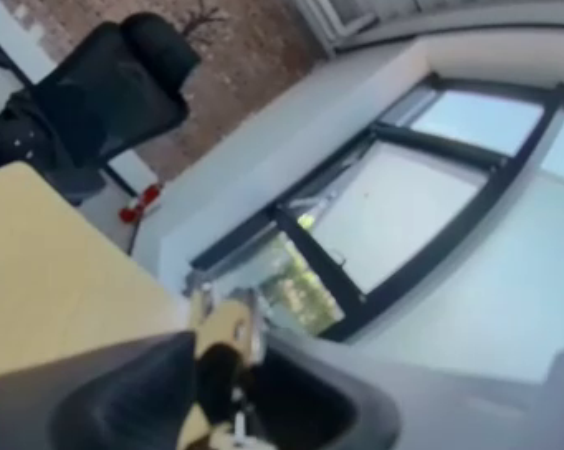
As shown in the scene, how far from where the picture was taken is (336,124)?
4.962 ft

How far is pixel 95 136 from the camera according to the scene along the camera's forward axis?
26.14 inches

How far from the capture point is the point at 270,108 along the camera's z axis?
226.3cm

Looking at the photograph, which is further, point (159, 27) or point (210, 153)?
point (210, 153)

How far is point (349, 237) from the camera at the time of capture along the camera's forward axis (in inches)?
50.69

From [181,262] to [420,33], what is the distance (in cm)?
236.7

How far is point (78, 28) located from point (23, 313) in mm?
2646

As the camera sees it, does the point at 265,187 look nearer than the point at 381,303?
No

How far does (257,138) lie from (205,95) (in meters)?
0.85

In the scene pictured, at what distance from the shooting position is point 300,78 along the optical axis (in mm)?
2420

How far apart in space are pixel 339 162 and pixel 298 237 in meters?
0.60

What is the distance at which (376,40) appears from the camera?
1917mm

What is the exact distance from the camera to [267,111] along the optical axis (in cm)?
221.8

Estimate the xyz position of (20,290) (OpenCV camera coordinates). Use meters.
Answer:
(-0.280, 0.081, 0.176)

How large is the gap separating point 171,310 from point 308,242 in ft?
2.78

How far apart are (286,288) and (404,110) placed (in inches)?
56.49

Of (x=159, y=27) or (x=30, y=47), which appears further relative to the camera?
(x=30, y=47)

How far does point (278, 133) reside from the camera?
162.6 centimetres

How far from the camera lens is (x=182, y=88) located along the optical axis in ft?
2.40

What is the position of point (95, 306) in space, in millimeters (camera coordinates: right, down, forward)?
(-250, 120, 273)

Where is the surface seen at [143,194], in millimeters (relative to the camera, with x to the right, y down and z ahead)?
(-1094, -239, 1751)
